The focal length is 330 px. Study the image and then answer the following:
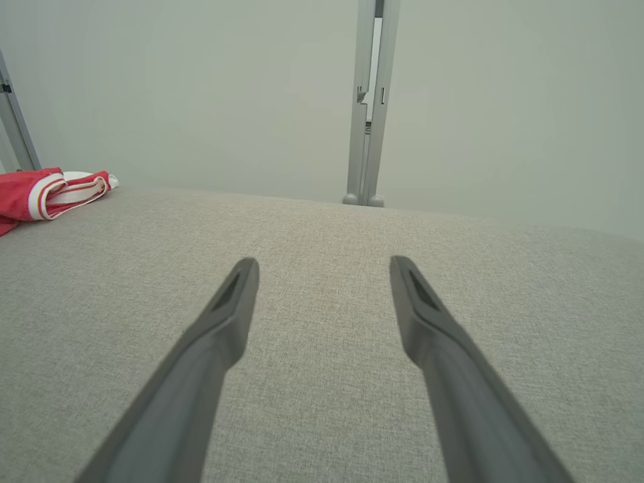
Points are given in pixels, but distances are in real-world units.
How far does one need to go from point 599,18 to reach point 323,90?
55.2 centimetres

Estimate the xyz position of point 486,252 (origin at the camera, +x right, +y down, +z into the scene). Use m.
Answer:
(0.187, 0.013, 0.382)

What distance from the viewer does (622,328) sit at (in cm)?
28.5

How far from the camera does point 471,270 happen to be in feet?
1.142

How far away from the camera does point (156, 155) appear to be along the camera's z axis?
2.996 feet

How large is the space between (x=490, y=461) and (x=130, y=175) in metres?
1.102

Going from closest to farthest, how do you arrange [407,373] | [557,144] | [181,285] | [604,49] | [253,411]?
[253,411], [407,373], [181,285], [604,49], [557,144]

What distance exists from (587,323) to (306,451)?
0.263 m

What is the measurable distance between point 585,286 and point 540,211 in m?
0.555

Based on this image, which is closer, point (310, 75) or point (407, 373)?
point (407, 373)

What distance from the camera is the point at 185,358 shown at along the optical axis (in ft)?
0.233

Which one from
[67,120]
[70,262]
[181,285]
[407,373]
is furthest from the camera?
[67,120]

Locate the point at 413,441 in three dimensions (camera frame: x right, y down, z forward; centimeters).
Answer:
(5.5, 12.1, 20.0)

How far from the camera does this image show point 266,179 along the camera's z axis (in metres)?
0.898

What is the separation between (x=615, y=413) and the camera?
8.56 inches

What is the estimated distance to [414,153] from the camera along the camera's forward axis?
2.614 ft

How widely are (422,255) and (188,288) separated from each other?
24.3cm

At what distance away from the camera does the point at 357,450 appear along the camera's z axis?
0.642ft

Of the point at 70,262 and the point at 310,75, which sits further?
the point at 310,75

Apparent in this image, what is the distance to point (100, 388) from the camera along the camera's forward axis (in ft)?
0.726

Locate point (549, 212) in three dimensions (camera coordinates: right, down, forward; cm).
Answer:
(55.0, -6.9, 80.8)

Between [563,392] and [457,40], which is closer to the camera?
[563,392]

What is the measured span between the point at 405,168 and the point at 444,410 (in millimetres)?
800
